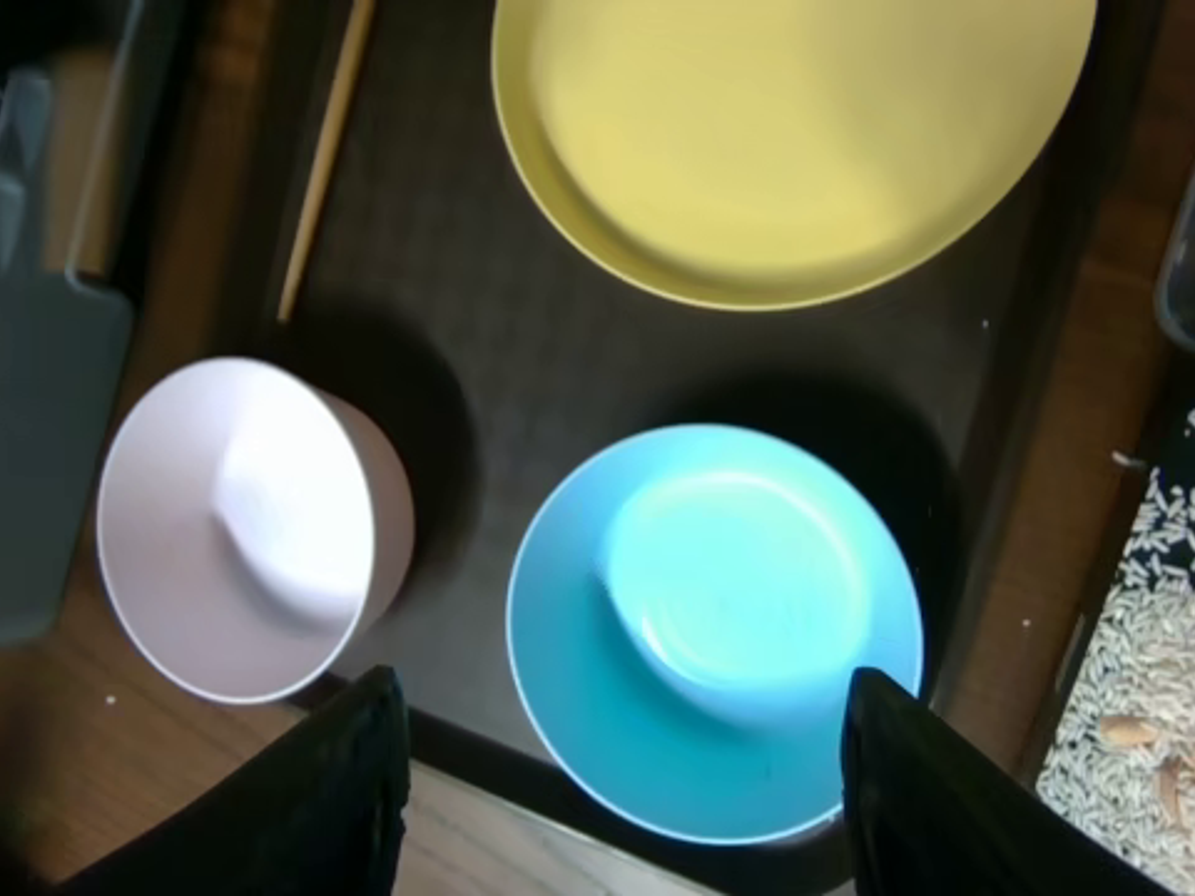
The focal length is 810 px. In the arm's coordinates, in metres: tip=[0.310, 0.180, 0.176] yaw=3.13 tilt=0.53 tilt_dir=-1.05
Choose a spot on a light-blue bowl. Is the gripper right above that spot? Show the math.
Light-blue bowl: pixel (713, 586)
Spot straight below the gripper: (771, 564)
Gap right in the picture ≈ -0.019 m
Gap up in the picture ≈ -0.008 m
Picture right, in the arm's axes = (cos(yaw), sin(yaw)) = (cos(3.13), sin(3.13)) = (-1.000, 0.012)
Picture up, in the arm's axes = (-sin(yaw), cos(yaw)) = (-0.012, -1.000)
Move = gap right · picture right + gap up · picture up = -0.019 · (-1.000, 0.012) + (-0.008) · (-0.012, -1.000) = (0.019, 0.008) m
Goal = tip + move = (0.310, 0.180) + (0.019, 0.008) = (0.329, 0.188) m
Distance to move = √(0.019² + 0.008²) = 0.021 m
Lined up (within 0.02 m)? 0.021 ≥ 0.02, so no
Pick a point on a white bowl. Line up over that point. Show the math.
White bowl: pixel (255, 499)
Spot straight below the gripper: (771, 564)
Gap right in the picture ≈ -0.206 m
Gap up in the picture ≈ 0.018 m
Picture right, in the arm's axes = (cos(yaw), sin(yaw)) = (cos(3.13), sin(3.13)) = (-1.000, 0.012)
Picture up, in the arm's axes = (-sin(yaw), cos(yaw)) = (-0.012, -1.000)
Move = gap right · picture right + gap up · picture up = -0.206 · (-1.000, 0.012) + 0.018 · (-0.012, -1.000) = (0.206, -0.020) m
Goal = tip + move = (0.310, 0.180) + (0.206, -0.020) = (0.516, 0.160) m
Distance to move = √(0.206² + (-0.020)²) = 0.207 m
Lined up to begin with (within 0.02 m)? 0.207 ≥ 0.02, so no
